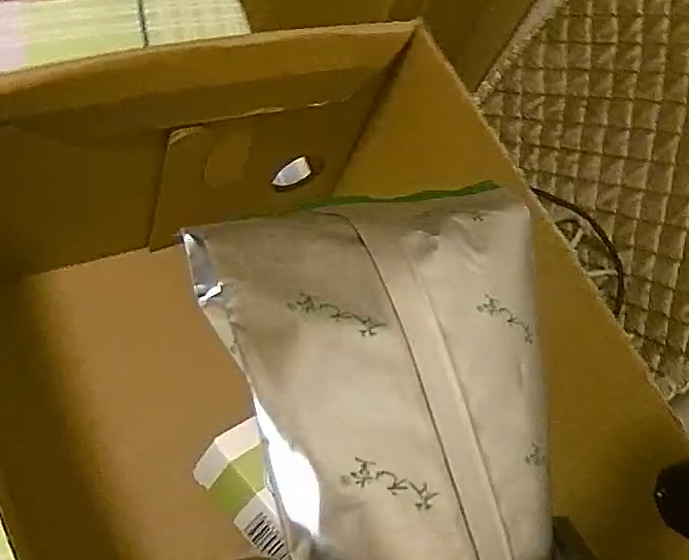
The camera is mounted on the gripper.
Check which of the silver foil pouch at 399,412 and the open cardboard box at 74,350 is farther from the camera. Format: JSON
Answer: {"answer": "open cardboard box"}
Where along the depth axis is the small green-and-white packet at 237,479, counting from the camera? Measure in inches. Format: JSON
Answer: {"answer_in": 10.5}
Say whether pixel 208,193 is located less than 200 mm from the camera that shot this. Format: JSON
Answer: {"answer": false}
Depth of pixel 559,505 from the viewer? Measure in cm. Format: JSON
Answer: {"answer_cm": 31.1}
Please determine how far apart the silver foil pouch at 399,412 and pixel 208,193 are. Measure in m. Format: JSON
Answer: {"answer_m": 0.243}
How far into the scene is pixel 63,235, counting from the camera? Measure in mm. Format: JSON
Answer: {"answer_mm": 324}
